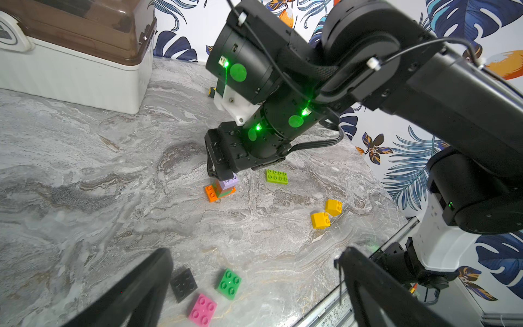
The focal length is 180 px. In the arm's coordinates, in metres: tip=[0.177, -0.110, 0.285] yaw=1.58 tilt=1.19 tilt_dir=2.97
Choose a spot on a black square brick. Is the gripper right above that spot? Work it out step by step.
Black square brick: at (184, 284)
Spot straight below the gripper: (187, 293)
Offset right in the picture ≈ -0.008 m
Offset up in the picture ≈ 0.011 m
Picture right, in the arm's axes = (cos(yaw), sin(yaw)) = (cos(1.58), sin(1.58)) = (-0.009, 1.000)
Picture up, in the arm's axes = (-sin(yaw), cos(yaw)) = (-1.000, -0.009)
Move = offset right * picture right + offset up * picture up = -0.008 * (-0.009, 1.000) + 0.011 * (-1.000, -0.009) = (-0.011, -0.008) m
New position = tip + move = (0.177, -0.110) + (-0.011, -0.008) = (0.166, -0.118) m
Length of the move = sqrt((-0.011)^2 + (-0.008)^2) = 0.014 m
Lined up (within 0.02 m)? 0.014 < 0.02, so yes
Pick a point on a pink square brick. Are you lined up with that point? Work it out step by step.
Pink square brick: at (202, 310)
Spot straight below the gripper: (187, 293)
Offset right in the picture ≈ 0.027 m
Offset up in the picture ≈ -0.018 m
Picture right, in the arm's axes = (cos(yaw), sin(yaw)) = (cos(1.58), sin(1.58)) = (-0.009, 1.000)
Picture up, in the arm's axes = (-sin(yaw), cos(yaw)) = (-1.000, -0.009)
Move = offset right * picture right + offset up * picture up = 0.027 * (-0.009, 1.000) + (-0.018) * (-1.000, -0.009) = (0.018, 0.027) m
New position = tip + move = (0.177, -0.110) + (0.018, 0.027) = (0.195, -0.083) m
Length of the move = sqrt(0.018^2 + 0.027^2) = 0.032 m
Lined up (within 0.02 m)? 0.032 >= 0.02, so no
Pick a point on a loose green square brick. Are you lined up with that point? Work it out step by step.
Loose green square brick: at (229, 283)
Spot straight below the gripper: (187, 293)
Offset right in the picture ≈ 0.066 m
Offset up in the picture ≈ 0.015 m
Picture right, in the arm's axes = (cos(yaw), sin(yaw)) = (cos(1.58), sin(1.58)) = (-0.009, 1.000)
Picture up, in the arm's axes = (-sin(yaw), cos(yaw)) = (-1.000, -0.009)
Move = offset right * picture right + offset up * picture up = 0.066 * (-0.009, 1.000) + 0.015 * (-1.000, -0.009) = (-0.016, 0.066) m
New position = tip + move = (0.177, -0.110) + (-0.016, 0.066) = (0.161, -0.044) m
Length of the move = sqrt((-0.016)^2 + 0.066^2) = 0.068 m
Lined up (within 0.02 m)? 0.068 >= 0.02, so no
